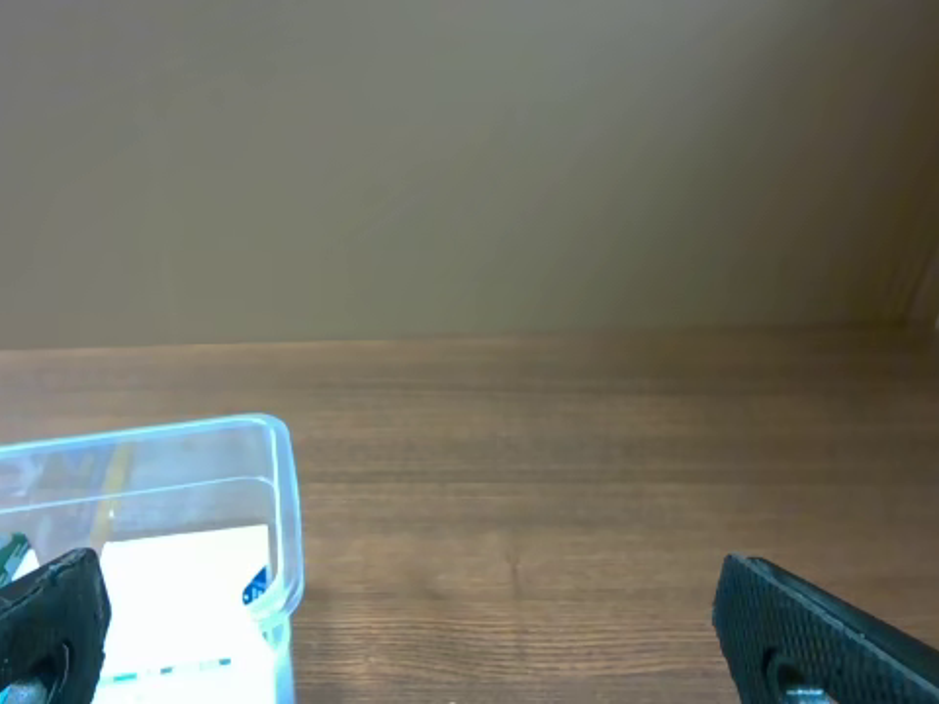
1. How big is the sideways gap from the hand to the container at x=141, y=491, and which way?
left by 0.15 metres
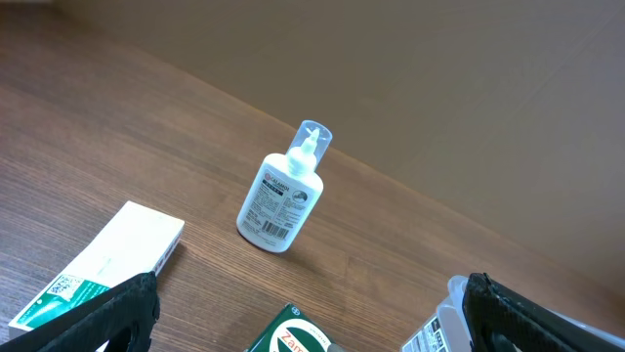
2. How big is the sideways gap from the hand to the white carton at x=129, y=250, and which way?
left by 0.14 metres
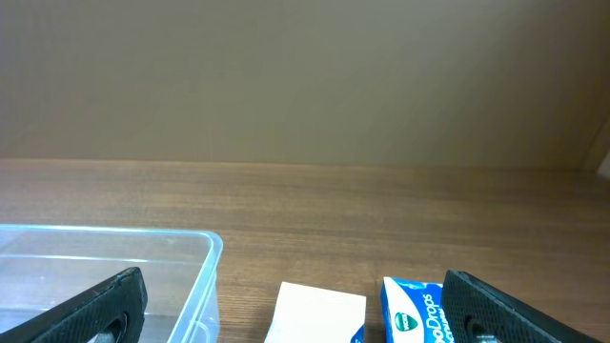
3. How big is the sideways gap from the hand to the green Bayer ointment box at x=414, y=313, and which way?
right by 0.10 metres
